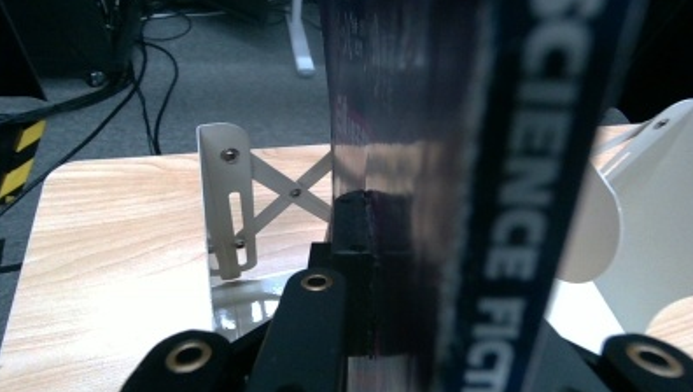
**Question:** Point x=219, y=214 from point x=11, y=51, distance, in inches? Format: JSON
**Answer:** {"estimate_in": 43.4}

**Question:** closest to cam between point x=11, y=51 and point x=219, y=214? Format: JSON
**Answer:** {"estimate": "point x=219, y=214"}

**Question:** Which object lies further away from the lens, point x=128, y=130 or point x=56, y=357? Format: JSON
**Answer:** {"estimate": "point x=128, y=130"}

